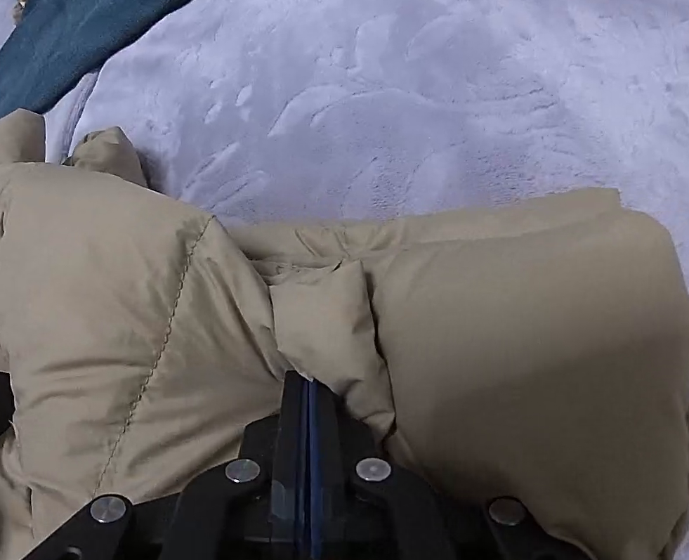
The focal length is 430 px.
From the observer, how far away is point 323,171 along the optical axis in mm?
177

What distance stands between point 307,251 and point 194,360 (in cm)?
4.7

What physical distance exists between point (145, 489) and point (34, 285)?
2.81 inches

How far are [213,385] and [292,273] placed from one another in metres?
0.039

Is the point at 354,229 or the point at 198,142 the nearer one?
the point at 354,229

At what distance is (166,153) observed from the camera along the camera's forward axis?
0.760 ft

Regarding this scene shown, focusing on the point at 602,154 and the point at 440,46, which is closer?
the point at 602,154

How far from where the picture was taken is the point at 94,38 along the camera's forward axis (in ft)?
0.991

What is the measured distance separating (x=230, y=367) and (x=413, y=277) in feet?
0.178

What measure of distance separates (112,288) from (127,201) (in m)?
0.030

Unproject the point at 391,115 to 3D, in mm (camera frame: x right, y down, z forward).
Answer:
(20, -68, 170)

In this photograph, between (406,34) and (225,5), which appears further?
(225,5)

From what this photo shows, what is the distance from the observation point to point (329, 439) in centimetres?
8.6

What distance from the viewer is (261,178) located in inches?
7.57

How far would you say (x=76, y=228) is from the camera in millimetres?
113

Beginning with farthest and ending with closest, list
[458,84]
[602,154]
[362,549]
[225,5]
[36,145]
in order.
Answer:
[225,5] → [36,145] → [458,84] → [602,154] → [362,549]

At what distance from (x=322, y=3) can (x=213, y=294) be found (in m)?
0.188

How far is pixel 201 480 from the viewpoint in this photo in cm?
7.2

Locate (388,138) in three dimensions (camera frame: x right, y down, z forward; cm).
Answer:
(1.8, -5.6, 16.7)

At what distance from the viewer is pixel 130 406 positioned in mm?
103

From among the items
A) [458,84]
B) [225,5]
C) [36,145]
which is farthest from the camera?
[225,5]

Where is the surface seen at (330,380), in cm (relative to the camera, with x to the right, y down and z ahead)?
(-0.3, 2.5, 10.7)

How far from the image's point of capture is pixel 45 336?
0.104 metres
